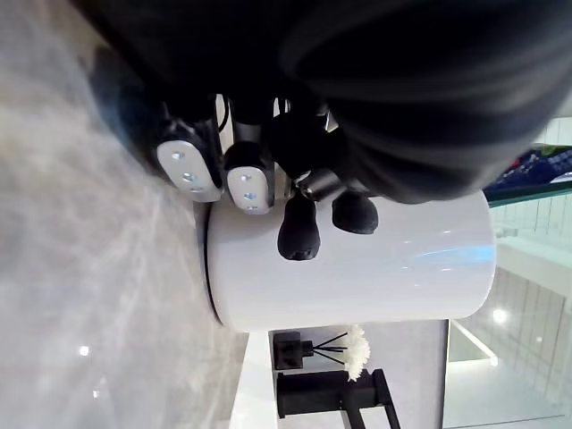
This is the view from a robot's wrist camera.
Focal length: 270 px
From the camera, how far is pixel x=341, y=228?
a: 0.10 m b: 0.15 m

a

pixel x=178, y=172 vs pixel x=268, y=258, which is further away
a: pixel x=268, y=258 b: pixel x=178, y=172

a

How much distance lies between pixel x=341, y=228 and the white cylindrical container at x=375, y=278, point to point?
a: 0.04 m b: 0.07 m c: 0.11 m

a

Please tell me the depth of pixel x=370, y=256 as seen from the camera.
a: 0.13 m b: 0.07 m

a

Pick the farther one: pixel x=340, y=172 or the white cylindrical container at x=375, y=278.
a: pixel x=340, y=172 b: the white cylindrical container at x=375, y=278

b

